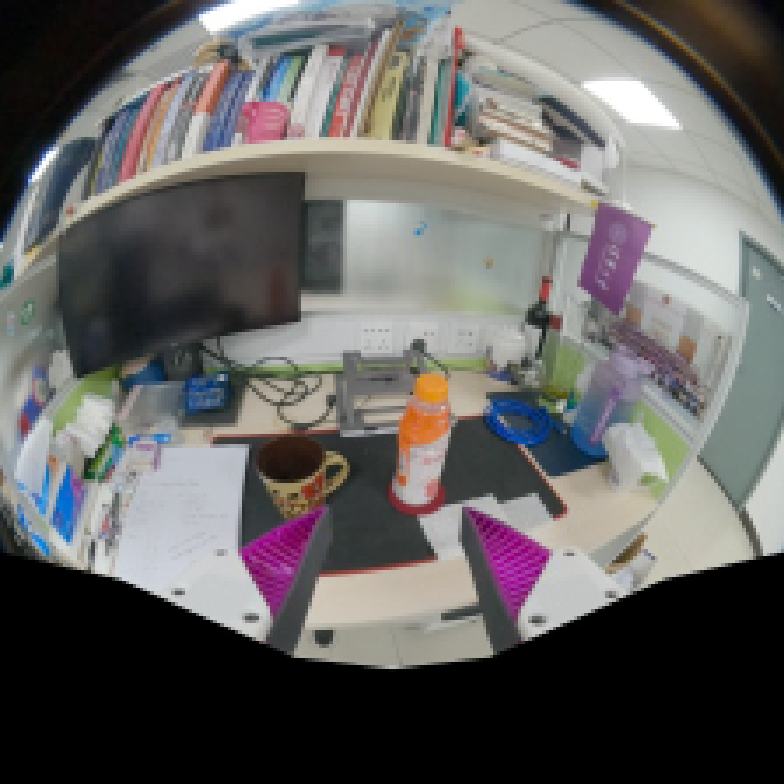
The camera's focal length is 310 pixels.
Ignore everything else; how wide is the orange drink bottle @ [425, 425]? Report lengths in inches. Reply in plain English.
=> The width across the orange drink bottle @ [425, 425] works out to 2 inches.
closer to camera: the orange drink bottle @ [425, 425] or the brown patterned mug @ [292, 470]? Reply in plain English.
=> Depth-wise, of the orange drink bottle @ [425, 425] and the brown patterned mug @ [292, 470], the nearer is the orange drink bottle.
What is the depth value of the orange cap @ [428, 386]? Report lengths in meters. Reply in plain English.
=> In this image, the depth of the orange cap @ [428, 386] is roughly 0.33 meters.
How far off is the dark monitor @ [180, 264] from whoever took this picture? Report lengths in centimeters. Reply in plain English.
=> From the lens, the dark monitor @ [180, 264] is about 42 centimeters away.
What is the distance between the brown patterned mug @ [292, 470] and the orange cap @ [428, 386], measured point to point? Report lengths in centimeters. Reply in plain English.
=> Going straight from the brown patterned mug @ [292, 470] to the orange cap @ [428, 386] covers 23 centimeters.
